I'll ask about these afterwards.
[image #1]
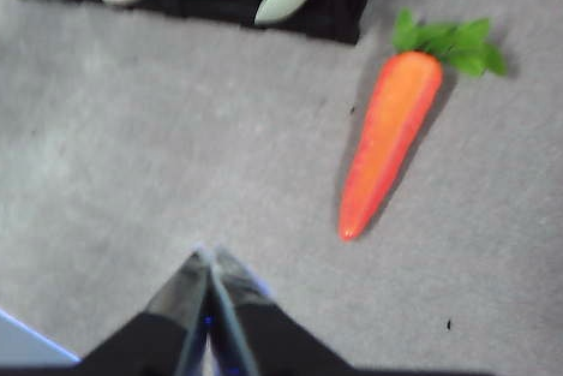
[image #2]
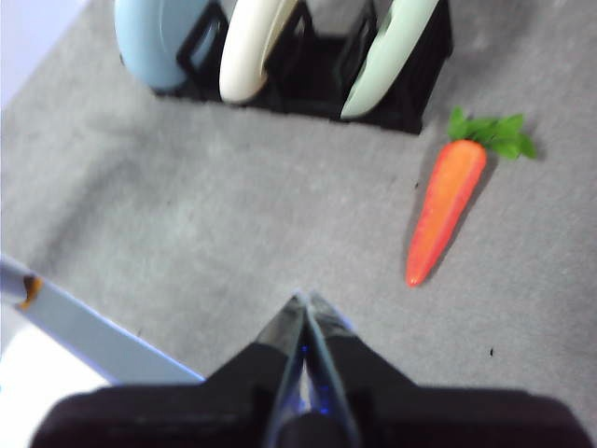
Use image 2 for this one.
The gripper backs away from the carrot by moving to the left.
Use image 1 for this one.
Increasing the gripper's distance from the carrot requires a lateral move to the left.
